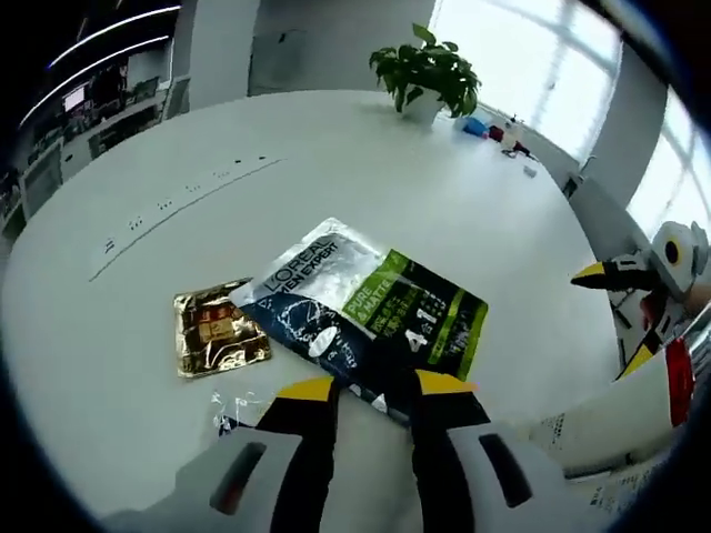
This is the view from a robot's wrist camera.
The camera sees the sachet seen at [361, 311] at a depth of 151 mm.
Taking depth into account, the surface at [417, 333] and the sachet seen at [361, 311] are 40 mm apart.
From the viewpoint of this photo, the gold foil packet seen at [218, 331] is 123 mm away.
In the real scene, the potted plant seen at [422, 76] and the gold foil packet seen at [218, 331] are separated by 779 mm, point to point.
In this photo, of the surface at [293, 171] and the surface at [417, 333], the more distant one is the surface at [293, 171].
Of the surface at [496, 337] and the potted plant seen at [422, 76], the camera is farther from the potted plant seen at [422, 76].
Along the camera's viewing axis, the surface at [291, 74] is 2114 mm out.
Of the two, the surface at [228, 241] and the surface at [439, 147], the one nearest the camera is the surface at [228, 241].
